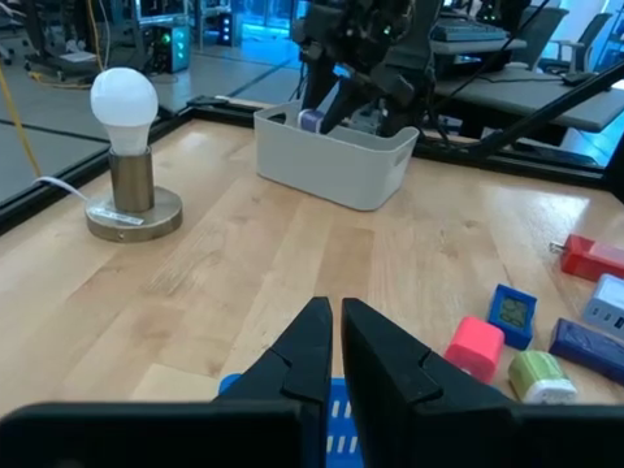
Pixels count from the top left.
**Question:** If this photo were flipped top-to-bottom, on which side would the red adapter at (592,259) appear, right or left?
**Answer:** right

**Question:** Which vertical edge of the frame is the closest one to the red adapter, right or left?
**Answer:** right

